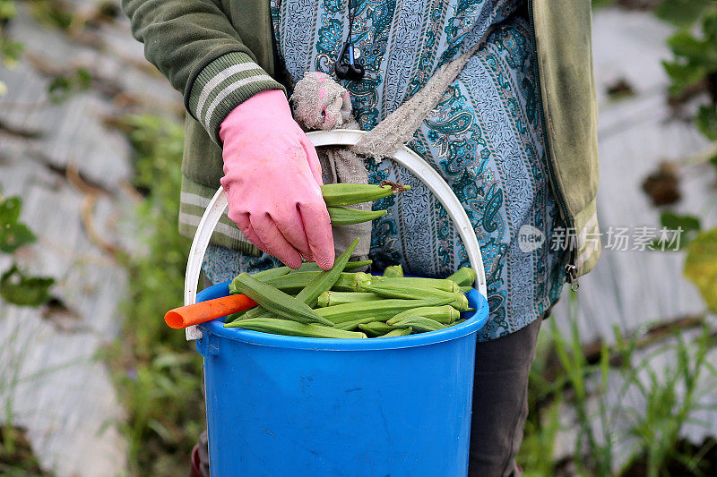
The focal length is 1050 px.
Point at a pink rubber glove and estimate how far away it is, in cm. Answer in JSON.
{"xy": [275, 181], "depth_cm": 95.6}
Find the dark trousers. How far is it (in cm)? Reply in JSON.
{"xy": [500, 403], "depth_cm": 115.5}
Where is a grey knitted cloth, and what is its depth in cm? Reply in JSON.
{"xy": [375, 142], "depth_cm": 104.5}
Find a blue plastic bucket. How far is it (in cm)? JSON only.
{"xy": [339, 401], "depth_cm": 93.5}
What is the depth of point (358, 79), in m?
1.059
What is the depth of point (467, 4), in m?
1.047
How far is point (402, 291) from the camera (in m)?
1.025
